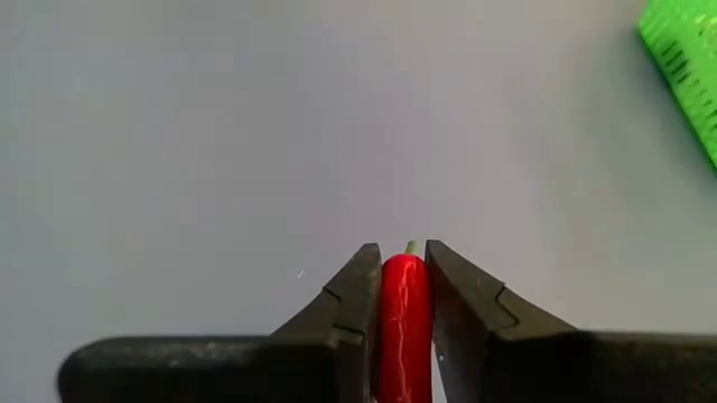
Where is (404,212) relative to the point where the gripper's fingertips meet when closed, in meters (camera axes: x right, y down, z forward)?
(0.014, -0.013, 0.089)

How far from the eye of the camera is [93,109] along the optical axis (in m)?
0.21

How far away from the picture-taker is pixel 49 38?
23.0 centimetres

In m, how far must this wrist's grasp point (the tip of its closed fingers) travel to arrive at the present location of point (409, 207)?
0.09

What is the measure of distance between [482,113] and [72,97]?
0.25m

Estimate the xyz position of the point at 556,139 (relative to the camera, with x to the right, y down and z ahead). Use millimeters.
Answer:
(118, -38, 217)

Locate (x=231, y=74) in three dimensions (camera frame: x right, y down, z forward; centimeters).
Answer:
(-7.9, -7.9, 22.5)

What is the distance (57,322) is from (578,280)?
26.0 centimetres

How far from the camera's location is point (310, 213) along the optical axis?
0.645ft

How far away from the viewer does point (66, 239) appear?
0.616 feet

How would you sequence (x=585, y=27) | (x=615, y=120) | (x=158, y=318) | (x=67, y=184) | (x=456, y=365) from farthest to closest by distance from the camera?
(x=585, y=27) → (x=615, y=120) → (x=67, y=184) → (x=158, y=318) → (x=456, y=365)

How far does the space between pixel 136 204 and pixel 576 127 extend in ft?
0.84

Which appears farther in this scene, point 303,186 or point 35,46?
point 35,46

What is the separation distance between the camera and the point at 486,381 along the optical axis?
0.203 ft

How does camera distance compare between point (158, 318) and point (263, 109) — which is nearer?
point (158, 318)

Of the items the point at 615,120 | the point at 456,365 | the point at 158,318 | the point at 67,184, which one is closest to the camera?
the point at 456,365

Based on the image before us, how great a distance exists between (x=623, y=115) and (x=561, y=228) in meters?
0.09

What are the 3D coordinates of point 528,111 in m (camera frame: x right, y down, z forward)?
(0.104, -0.056, 0.223)

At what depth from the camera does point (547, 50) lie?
0.785 feet

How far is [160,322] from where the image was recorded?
17.6 cm

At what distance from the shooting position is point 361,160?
0.21 m

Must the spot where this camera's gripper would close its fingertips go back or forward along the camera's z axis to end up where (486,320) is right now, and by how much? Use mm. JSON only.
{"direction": "back", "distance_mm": 47}

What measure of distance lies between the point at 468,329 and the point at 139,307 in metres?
0.17

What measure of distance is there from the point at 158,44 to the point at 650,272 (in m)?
0.32

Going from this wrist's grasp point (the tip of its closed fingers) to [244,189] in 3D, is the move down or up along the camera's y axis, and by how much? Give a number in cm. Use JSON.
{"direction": "up", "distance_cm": 2.6}

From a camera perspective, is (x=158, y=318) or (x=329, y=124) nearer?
(x=158, y=318)

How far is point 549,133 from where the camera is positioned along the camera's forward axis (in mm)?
218
